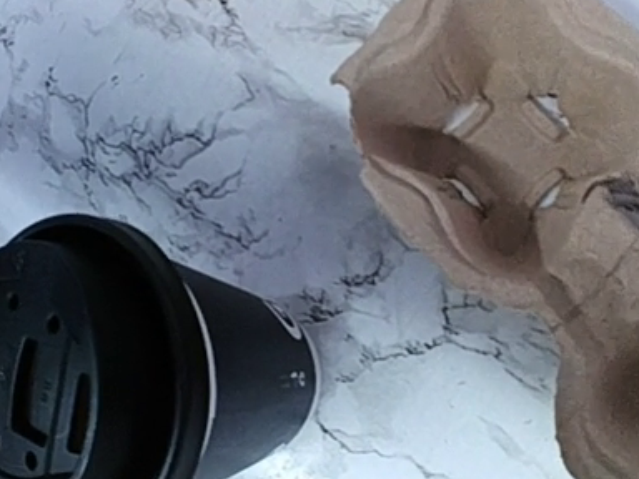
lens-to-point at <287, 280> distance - 0.233 m.
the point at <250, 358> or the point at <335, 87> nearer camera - The point at <250, 358>.
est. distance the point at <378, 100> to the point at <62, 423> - 0.139 m.
